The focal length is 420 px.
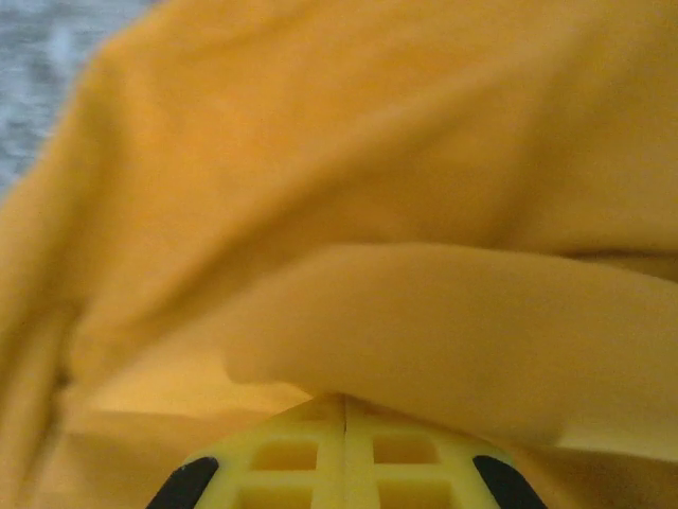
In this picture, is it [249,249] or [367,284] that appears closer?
[367,284]

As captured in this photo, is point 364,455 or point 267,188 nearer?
point 364,455

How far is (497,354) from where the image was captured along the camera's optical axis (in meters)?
0.079

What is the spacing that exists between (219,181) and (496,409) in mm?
94

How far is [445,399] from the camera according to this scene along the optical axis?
0.255ft

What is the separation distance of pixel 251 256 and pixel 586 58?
0.295 ft

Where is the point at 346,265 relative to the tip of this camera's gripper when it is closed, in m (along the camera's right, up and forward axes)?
(0.000, 0.033, 0.001)

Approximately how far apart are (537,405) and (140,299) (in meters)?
0.106

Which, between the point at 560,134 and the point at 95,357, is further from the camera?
the point at 95,357

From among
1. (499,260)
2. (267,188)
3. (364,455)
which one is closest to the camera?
(364,455)

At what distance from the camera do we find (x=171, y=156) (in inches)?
5.12

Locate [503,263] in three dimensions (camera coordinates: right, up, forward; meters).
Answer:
(0.033, -0.002, 0.084)

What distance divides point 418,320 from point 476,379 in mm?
15

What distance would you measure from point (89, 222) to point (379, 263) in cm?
10.2

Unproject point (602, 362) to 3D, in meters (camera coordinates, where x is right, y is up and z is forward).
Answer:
(0.048, -0.019, 0.075)

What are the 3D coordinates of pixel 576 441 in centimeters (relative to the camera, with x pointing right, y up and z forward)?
(4.3, -3.4, 7.4)

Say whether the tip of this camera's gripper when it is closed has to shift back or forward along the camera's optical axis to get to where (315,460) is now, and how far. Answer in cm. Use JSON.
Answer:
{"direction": "back", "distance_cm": 2.5}

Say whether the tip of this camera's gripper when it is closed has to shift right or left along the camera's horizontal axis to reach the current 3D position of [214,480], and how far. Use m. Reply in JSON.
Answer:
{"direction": "left", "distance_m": 0.019}

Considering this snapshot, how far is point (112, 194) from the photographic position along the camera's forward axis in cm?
13.5

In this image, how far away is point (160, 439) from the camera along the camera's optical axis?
116 mm

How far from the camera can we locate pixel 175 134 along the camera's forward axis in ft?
0.425

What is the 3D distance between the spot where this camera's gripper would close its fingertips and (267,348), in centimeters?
2.3

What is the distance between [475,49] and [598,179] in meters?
0.040

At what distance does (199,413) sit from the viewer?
0.110 m

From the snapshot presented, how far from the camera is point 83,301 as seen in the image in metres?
0.134

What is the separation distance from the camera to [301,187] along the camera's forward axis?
0.338 feet

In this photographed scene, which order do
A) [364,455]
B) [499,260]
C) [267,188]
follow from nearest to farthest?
[364,455], [499,260], [267,188]
